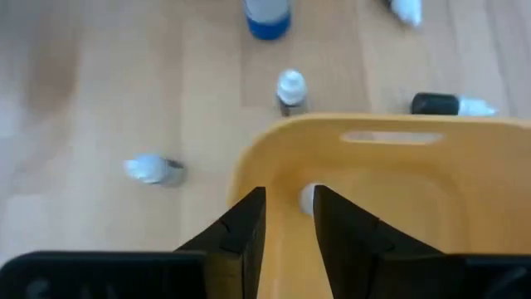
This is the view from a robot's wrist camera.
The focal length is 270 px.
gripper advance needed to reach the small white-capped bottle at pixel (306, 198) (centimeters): 6
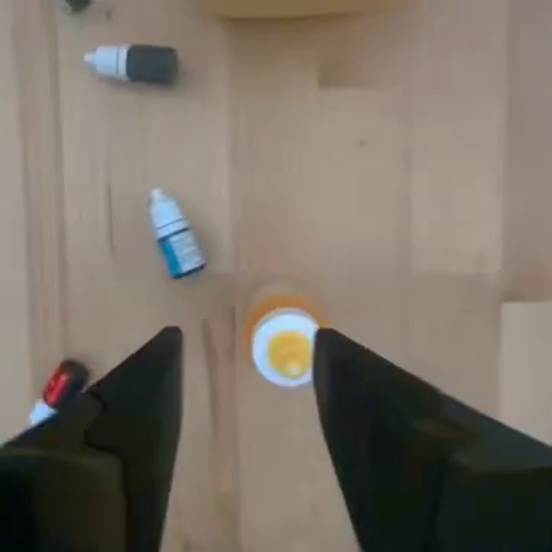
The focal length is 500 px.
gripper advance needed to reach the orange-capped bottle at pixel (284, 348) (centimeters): 6
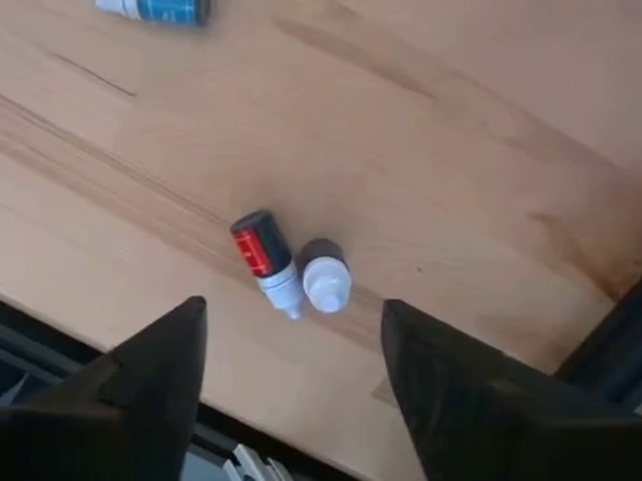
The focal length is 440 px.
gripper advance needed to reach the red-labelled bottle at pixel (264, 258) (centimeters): 7
